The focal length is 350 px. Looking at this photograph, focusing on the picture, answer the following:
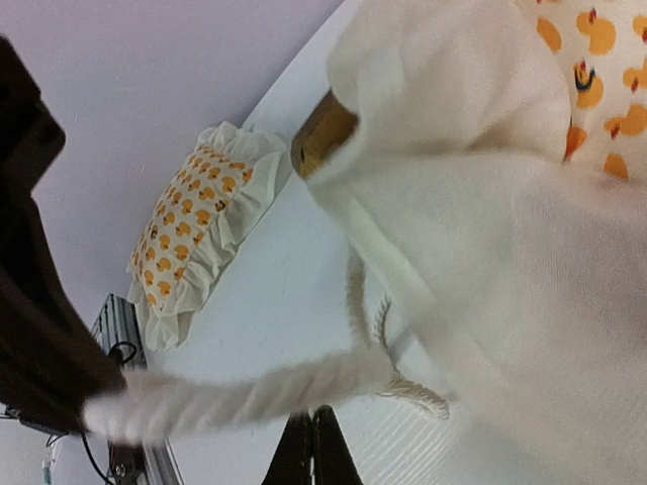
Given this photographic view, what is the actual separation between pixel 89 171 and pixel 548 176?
0.49 meters

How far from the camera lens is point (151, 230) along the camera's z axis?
1.157 feet

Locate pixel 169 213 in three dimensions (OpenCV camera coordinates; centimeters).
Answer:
(-15.5, -3.1, 34.4)

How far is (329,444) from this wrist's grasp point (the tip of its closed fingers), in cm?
2.4

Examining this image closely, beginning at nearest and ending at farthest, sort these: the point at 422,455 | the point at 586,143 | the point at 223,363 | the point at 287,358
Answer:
the point at 586,143 < the point at 422,455 < the point at 287,358 < the point at 223,363

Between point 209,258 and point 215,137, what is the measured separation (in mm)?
176

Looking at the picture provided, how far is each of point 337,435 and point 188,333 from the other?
11.88 inches

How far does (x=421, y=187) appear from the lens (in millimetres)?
78

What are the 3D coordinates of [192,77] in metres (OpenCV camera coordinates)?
(-0.165, -0.221, 0.407)

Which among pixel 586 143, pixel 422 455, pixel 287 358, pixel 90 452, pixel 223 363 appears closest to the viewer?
pixel 586 143

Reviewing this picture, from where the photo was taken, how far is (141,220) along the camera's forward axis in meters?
0.46

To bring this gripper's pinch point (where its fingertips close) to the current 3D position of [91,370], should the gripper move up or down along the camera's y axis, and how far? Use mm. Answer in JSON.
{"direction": "up", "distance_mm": 29}

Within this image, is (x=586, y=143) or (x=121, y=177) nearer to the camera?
(x=586, y=143)

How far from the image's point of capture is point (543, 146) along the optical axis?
78mm

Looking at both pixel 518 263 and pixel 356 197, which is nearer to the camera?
pixel 518 263

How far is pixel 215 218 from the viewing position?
337 mm

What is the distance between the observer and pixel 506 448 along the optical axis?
0.414ft

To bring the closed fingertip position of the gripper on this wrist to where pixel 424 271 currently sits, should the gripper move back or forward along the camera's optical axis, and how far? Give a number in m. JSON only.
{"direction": "back", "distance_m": 0.019}

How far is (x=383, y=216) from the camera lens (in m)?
0.08

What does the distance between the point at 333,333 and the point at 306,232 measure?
91 mm

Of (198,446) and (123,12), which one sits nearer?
(198,446)

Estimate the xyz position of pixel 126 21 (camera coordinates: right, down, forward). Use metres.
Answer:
(-0.236, -0.276, 0.327)

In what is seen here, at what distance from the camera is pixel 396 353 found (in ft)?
0.61

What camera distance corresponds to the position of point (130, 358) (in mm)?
395

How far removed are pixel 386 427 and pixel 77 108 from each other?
46.9 centimetres

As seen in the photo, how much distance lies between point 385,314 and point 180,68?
399 millimetres

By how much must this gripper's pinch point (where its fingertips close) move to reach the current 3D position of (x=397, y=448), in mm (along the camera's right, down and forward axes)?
(44, 58, 67)
